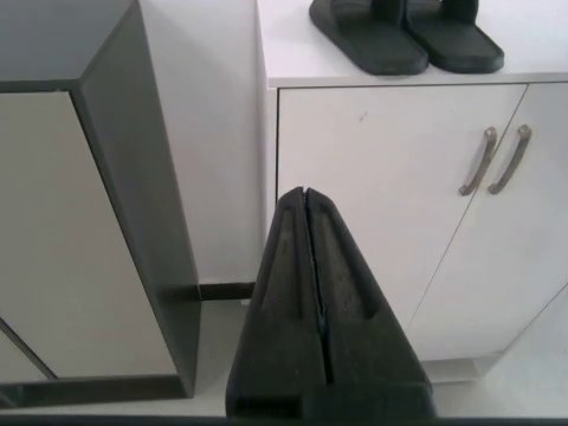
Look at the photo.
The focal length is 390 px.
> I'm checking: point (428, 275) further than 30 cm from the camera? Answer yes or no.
yes
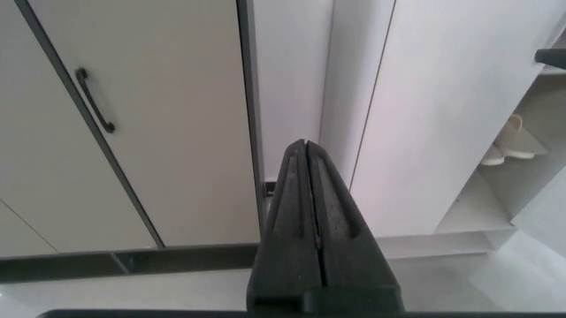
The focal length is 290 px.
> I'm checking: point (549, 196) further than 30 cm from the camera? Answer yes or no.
yes
